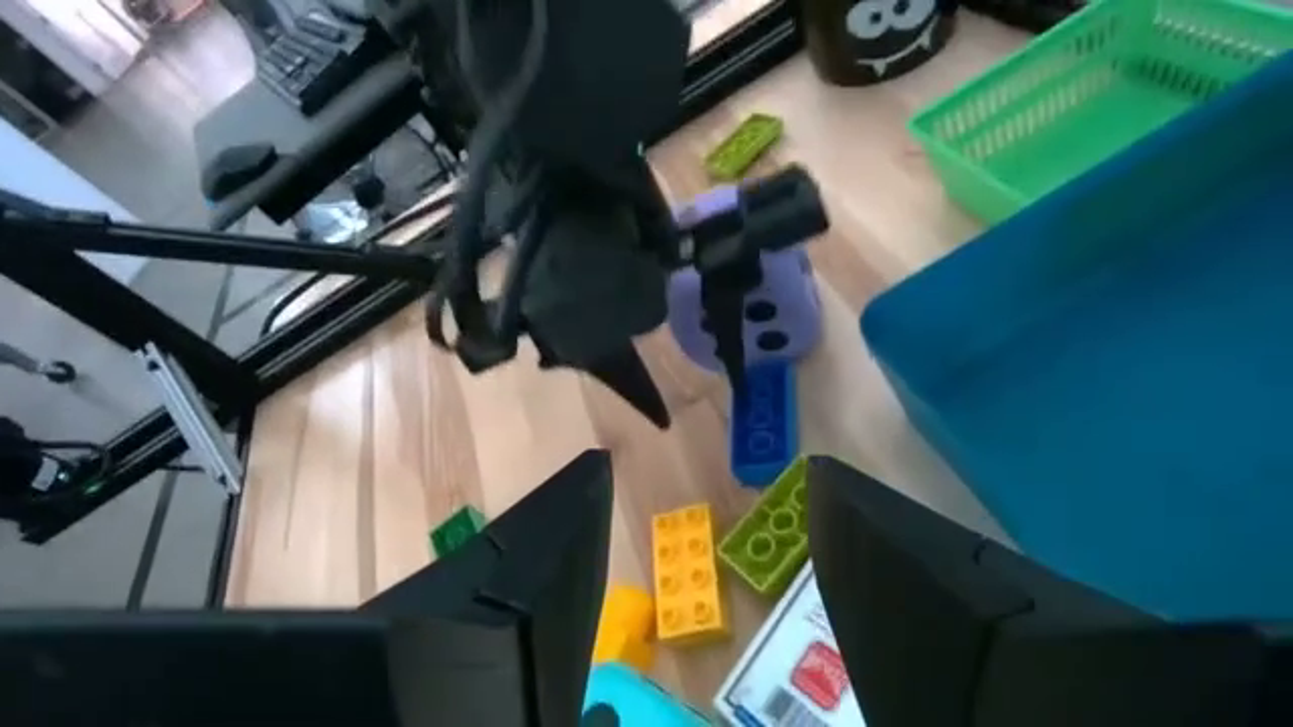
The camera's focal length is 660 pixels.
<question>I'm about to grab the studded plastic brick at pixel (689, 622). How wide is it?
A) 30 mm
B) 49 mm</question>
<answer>A) 30 mm</answer>
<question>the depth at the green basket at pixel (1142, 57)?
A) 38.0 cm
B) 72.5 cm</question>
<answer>A) 38.0 cm</answer>
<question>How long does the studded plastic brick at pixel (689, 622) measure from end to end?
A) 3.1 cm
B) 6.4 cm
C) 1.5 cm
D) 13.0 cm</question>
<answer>B) 6.4 cm</answer>
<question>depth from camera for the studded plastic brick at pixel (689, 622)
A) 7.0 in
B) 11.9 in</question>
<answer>B) 11.9 in</answer>
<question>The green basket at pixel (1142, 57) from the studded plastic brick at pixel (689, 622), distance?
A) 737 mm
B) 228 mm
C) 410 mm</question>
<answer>C) 410 mm</answer>
